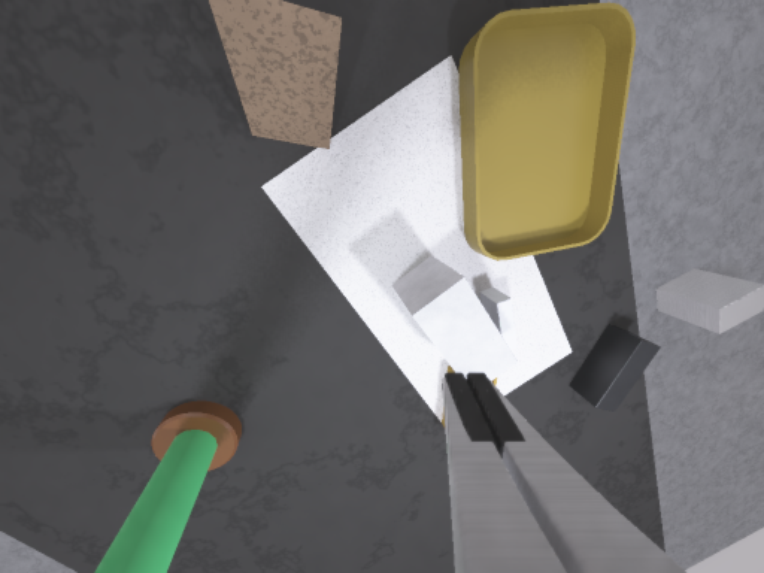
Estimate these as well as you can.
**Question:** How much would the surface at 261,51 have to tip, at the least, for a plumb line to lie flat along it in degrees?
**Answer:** 26

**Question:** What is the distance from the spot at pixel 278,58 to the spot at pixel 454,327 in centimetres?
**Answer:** 24

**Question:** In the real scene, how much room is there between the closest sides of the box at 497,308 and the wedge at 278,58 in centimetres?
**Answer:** 23

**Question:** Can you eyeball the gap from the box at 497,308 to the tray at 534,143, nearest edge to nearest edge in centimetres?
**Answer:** 4

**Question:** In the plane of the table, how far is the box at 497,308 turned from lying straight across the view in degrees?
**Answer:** 73

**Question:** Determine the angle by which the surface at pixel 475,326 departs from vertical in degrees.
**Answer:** 90

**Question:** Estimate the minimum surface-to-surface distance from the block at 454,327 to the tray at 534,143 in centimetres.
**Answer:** 4

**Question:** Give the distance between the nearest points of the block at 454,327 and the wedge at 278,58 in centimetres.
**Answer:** 15

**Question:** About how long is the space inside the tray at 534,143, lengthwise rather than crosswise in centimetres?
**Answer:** 21

